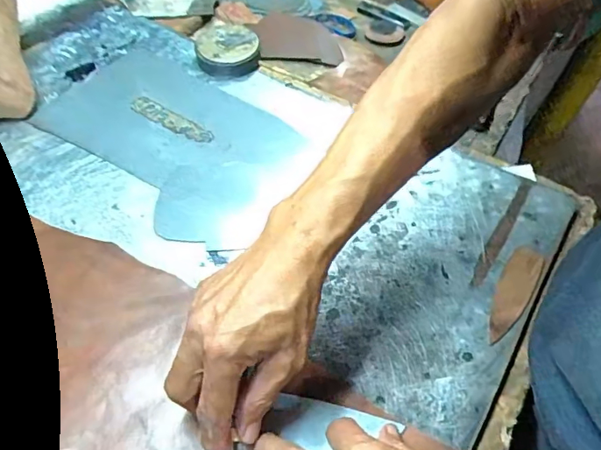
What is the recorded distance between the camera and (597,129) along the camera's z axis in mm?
1869

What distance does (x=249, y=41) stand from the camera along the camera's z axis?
589 mm

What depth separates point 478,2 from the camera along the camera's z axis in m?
0.318

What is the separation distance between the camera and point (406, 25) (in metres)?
0.713

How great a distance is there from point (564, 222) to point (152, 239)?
14.89 inches

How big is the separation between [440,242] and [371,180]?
0.159 metres

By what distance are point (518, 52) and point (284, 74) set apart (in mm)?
338

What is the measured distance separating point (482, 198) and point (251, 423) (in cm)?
30.2

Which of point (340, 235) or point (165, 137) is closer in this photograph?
point (340, 235)

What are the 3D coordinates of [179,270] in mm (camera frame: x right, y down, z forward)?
(-104, 39, 424)

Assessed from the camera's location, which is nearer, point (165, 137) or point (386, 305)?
point (386, 305)

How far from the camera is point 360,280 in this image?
0.423m

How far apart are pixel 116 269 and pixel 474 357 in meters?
0.300

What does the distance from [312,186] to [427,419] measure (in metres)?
0.188

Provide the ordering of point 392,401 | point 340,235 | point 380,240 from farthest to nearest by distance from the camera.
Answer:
point 380,240
point 392,401
point 340,235

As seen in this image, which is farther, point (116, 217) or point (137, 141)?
point (137, 141)

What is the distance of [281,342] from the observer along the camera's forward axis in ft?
0.973

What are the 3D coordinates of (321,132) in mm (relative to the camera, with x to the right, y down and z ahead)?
(23, -101, 540)

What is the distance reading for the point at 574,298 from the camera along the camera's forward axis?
1.129 ft

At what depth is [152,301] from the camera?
404 millimetres

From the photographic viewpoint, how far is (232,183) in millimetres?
488

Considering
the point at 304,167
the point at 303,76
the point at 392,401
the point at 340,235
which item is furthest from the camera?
the point at 303,76

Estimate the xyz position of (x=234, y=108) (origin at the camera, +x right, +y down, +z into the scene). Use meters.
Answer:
(-0.075, -0.131, 0.556)
